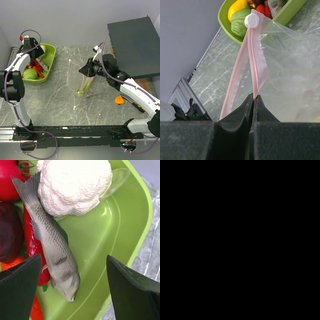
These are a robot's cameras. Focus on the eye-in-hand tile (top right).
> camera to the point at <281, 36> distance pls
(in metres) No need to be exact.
0.44 metres
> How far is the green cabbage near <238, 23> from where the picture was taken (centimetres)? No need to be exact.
48 centimetres
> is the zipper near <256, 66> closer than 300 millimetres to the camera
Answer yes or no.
Yes
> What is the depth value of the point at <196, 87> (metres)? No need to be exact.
0.69 metres
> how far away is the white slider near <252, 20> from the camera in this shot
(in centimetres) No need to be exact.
16 centimetres
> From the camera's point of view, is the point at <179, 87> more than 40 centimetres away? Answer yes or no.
Yes
